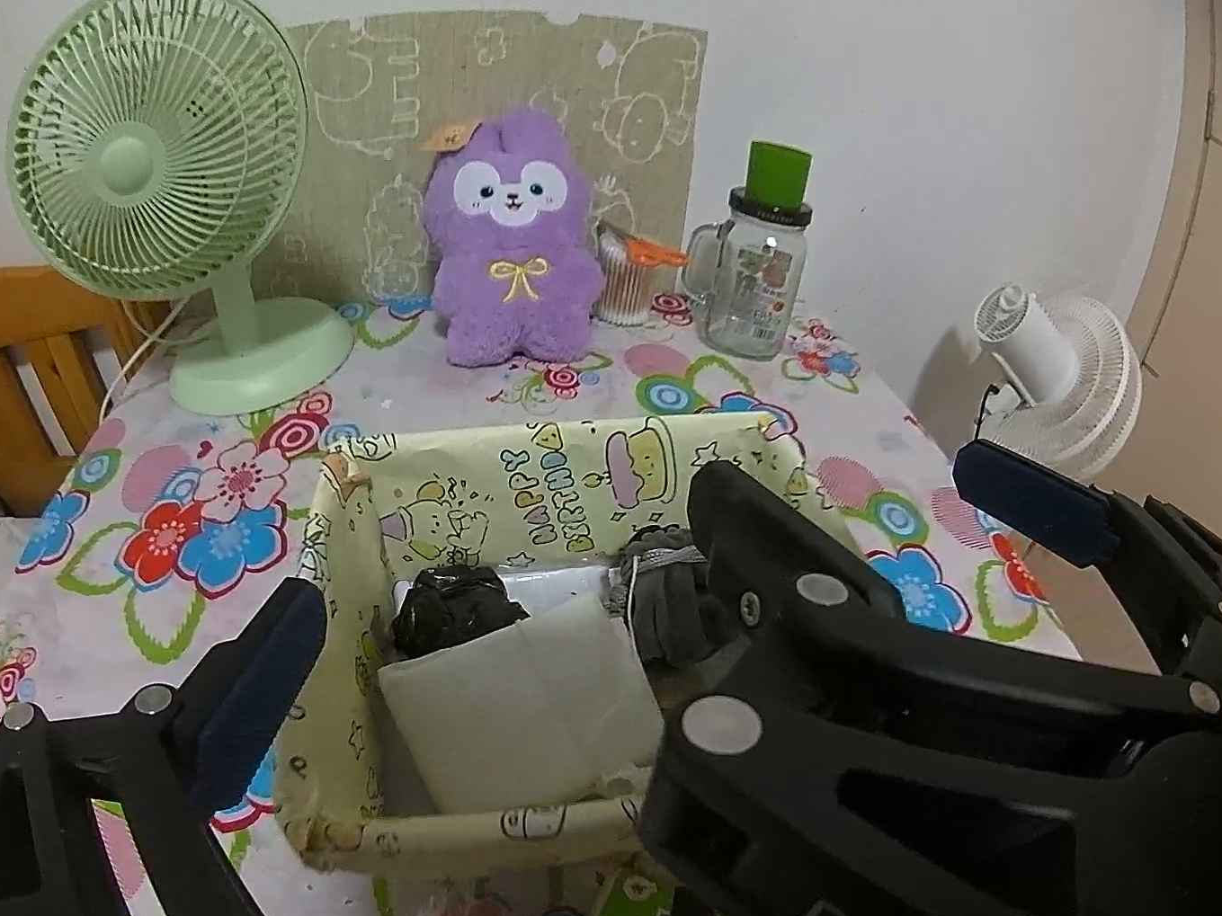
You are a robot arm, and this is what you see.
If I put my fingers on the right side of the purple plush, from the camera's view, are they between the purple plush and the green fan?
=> no
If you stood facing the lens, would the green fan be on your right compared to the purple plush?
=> yes
